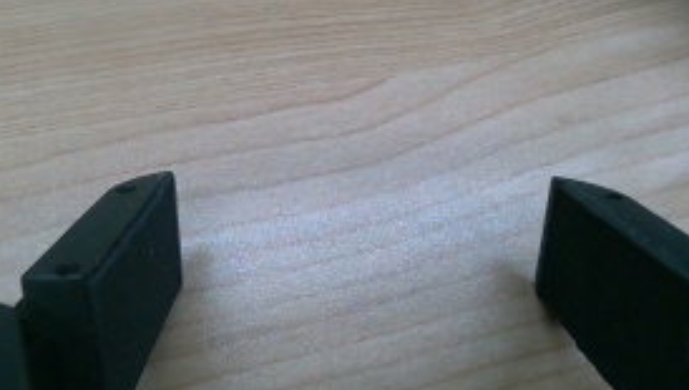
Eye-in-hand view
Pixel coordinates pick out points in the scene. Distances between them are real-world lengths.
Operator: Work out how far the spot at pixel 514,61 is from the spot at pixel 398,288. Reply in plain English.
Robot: Somewhere around 2.6 in.
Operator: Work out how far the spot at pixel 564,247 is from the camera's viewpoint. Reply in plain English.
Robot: Depth: 3.4 in.
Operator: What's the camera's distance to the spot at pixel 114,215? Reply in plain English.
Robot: Around 2.9 in.
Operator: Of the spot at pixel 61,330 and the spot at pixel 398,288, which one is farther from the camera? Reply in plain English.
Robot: The more distant is the spot at pixel 398,288.
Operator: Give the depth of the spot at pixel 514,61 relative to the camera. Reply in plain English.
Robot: It's about 5.4 in away.
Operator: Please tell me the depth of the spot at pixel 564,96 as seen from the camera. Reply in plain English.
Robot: The spot at pixel 564,96 sits about 5.2 in away.
